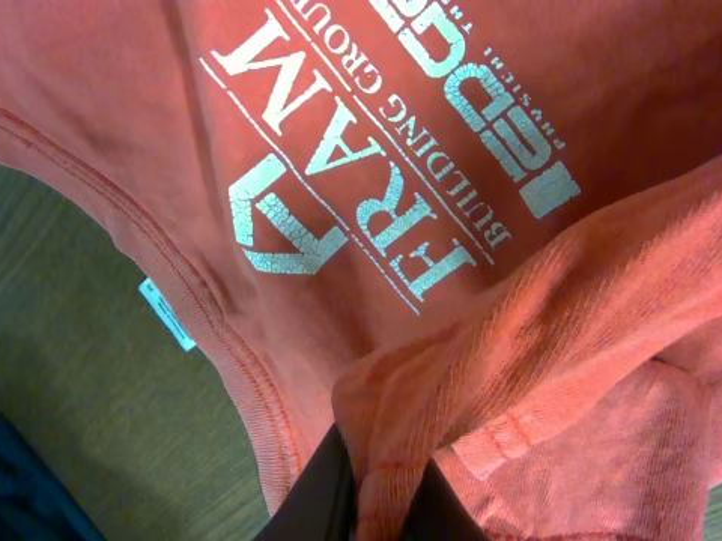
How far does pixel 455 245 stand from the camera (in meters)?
0.15

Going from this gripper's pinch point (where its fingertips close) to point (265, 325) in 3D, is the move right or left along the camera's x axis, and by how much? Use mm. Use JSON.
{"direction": "left", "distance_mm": 37}

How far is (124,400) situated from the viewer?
0.750 feet

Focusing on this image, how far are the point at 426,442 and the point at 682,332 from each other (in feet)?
0.30

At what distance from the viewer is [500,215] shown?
0.466 feet

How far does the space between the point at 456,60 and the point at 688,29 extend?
5.7 centimetres

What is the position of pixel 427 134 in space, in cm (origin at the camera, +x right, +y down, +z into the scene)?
(2.0, -4.0, 14.3)

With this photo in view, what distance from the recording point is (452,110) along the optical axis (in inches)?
5.46

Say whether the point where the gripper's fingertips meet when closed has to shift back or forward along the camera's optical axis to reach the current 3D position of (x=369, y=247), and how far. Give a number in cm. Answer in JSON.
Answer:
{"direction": "forward", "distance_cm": 6.3}

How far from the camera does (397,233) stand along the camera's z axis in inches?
6.07

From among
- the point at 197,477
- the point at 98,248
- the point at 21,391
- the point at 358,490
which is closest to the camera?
the point at 358,490

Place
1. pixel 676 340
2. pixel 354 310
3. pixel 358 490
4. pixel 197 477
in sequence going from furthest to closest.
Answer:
pixel 197 477, pixel 354 310, pixel 676 340, pixel 358 490

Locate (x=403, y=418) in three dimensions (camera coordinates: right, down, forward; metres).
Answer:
(0.008, 0.027, 0.087)

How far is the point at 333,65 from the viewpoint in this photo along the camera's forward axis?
145mm

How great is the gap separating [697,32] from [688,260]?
5.7cm

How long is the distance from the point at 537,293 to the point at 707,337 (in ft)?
0.20

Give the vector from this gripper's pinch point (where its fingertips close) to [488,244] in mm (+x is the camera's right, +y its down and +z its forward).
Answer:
(36, -42, 50)

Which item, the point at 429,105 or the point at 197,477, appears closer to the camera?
the point at 429,105

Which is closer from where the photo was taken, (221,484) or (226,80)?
(226,80)

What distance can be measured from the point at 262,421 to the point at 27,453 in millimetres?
153

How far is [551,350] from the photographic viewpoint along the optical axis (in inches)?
4.29

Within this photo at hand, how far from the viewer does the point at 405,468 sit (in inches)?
2.82

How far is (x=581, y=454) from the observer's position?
14.6cm

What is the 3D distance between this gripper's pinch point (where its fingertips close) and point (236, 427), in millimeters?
131

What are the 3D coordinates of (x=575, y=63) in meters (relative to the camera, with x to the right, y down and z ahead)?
(0.056, -0.054, 0.126)

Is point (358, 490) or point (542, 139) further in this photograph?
point (542, 139)

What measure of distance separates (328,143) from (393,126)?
21 mm
